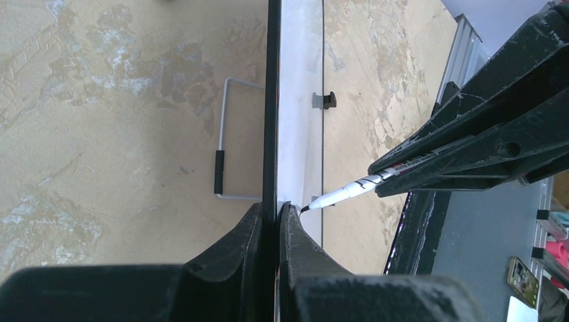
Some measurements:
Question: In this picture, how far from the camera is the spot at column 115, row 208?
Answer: The camera sees the spot at column 115, row 208 at a depth of 11.7 in.

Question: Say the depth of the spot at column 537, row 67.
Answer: In camera coordinates, the spot at column 537, row 67 has a depth of 5.3 in.

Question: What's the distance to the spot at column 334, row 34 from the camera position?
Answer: Judging by eye, the spot at column 334, row 34 is 18.9 in from the camera.

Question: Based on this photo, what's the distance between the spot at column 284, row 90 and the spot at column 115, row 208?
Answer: As the crow flies, the spot at column 284, row 90 to the spot at column 115, row 208 is 9.9 in.

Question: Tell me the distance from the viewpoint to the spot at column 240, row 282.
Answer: The range from the camera to the spot at column 240, row 282 is 2.6 in.

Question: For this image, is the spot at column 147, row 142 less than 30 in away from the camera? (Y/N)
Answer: Y

